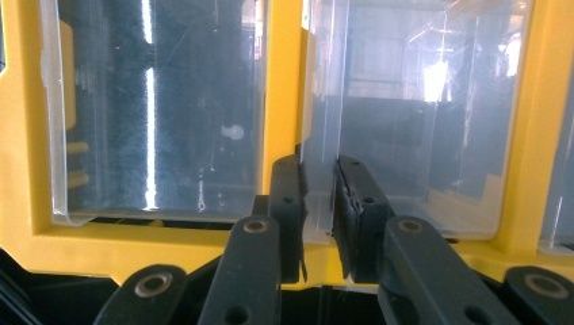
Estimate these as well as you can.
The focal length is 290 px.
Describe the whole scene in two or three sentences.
A bright yellow frame holds clear plastic bins or drawers side by side, with light reflecting off their surfaces. A black two-fingered gripper reaches in from the bottom of the view, with its fingertips near the side wall of one of the clear bins.

What's the depth to pixel (x=88, y=60)?
About 9.6 cm.

Along the viewing direction, how far away is the drawer near (x=408, y=114)?
About 9.8 cm.

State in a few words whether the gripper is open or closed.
Mostly closed, slight gap

Where along the depth axis is pixel (x=513, y=209), counting from the camera?
About 9.3 cm.

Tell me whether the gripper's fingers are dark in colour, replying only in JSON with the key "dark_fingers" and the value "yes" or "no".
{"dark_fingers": "yes"}

